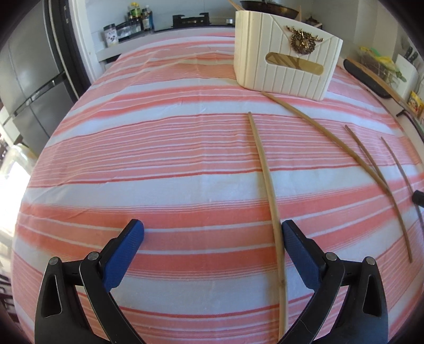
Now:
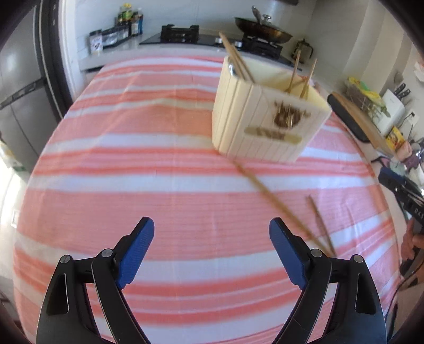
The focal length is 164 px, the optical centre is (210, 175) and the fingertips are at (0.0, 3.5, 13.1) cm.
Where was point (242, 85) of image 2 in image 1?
[254, 16]
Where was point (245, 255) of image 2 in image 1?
[293, 170]
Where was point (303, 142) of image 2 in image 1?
[325, 73]
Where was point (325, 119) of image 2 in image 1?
[337, 47]
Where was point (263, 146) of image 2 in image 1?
[287, 77]
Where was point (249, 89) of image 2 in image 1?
[261, 17]
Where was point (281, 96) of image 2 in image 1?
[291, 22]
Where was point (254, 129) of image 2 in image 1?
[274, 57]
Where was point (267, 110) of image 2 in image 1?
[282, 35]
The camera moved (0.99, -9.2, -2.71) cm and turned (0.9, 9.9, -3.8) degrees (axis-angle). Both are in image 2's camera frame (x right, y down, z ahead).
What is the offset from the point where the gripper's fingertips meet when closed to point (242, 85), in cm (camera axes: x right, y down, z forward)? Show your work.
Same point in image 1: (254, 16)
Lens distortion: too large to triangulate
Depth by eye ≈ 15.9 cm
Right of the camera ≈ 3.5 cm
Down from the camera ≈ -9.9 cm
Offset = (right, down, depth) - fingertips = (3.5, -9.9, 15.9) - (0.0, 3.5, 13.1) = (3.5, -13.4, 2.8) cm
Between the fingers? no
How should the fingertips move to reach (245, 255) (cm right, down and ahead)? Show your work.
Same point in image 1: (293, 170)
Lens distortion: too large to triangulate
Depth by eye ≈ 17.4 cm
Right of the camera ≈ 4.1 cm
Down from the camera ≈ 9.5 cm
Offset = (right, down, depth) - fingertips = (4.1, 9.5, 17.4) - (0.0, 3.5, 13.1) = (4.1, 6.0, 4.3) cm
Between the fingers? no
